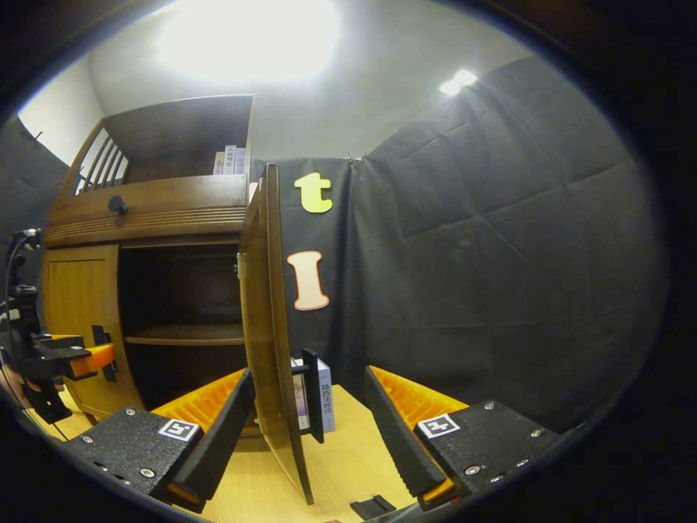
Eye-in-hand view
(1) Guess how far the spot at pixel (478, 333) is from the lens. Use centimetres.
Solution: About 64.1 centimetres.
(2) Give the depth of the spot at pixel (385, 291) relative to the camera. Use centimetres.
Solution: I'd estimate 97.5 centimetres.
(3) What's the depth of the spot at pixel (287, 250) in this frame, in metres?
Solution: Depth: 1.054 metres.
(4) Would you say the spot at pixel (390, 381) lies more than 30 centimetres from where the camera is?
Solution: No
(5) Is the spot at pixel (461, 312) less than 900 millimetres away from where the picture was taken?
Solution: Yes
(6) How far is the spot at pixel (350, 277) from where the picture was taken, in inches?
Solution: Maybe 44.2 inches.
